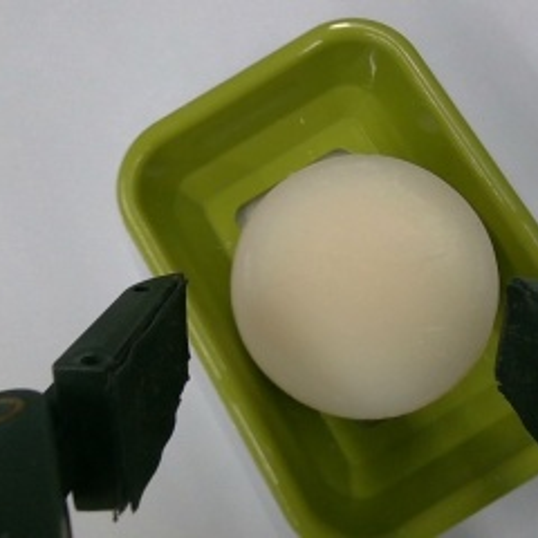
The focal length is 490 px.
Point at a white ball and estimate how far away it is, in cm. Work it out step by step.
Location: (364, 281)
Opposite edges: (238, 244), (489, 328)
Span in pixels = √((489 - 238)² + (328 - 244)²) = 265 px
Physical span ≈ 6.0 cm
Distance = focal length × physical span / span in pixels = 490 × 6.0 / 265 = 11.1 cm
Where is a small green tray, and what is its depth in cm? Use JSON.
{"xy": [393, 476], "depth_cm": 13.2}
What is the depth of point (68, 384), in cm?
6.5
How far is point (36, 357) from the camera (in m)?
0.164
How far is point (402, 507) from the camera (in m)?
0.119
